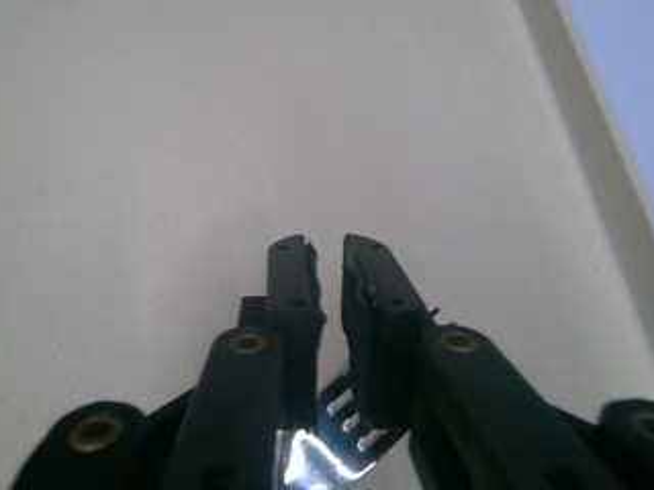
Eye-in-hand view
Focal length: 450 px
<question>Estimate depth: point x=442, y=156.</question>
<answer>I'd estimate 6.5 inches.</answer>
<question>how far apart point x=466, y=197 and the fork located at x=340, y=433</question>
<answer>They're about 3.7 inches apart.</answer>
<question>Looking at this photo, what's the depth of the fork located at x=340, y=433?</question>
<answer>Somewhere near 4.3 inches.</answer>
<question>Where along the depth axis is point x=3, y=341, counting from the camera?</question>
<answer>It's 4.9 inches away.</answer>
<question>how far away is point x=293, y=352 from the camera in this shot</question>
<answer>It's 2.8 inches away.</answer>
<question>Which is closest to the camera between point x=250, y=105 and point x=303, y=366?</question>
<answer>It's point x=303, y=366.</answer>
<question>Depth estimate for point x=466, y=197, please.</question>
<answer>6.4 inches or so.</answer>
